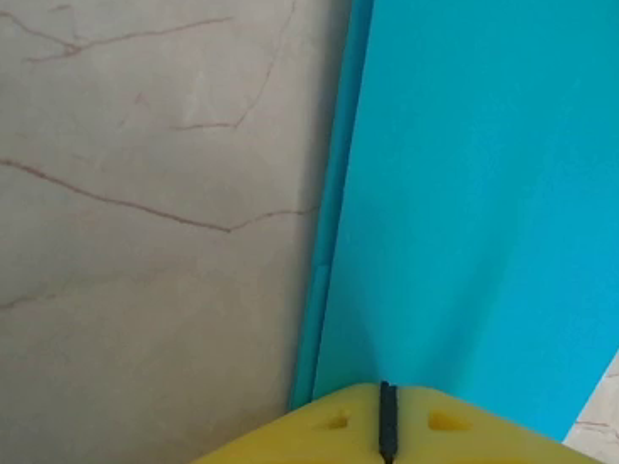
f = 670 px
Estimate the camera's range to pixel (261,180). About 0.080m from the camera.
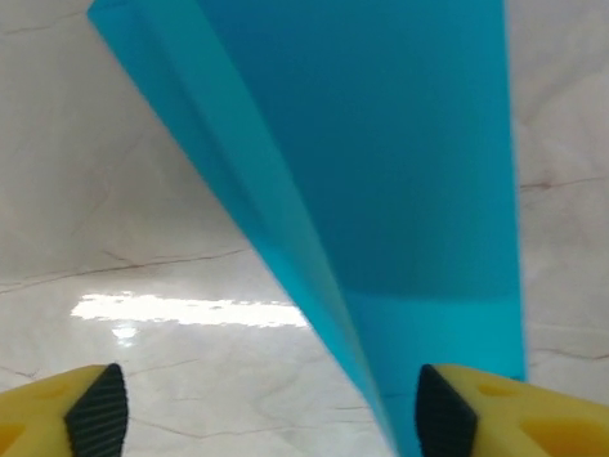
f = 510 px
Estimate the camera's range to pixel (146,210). About 0.109m from the camera.
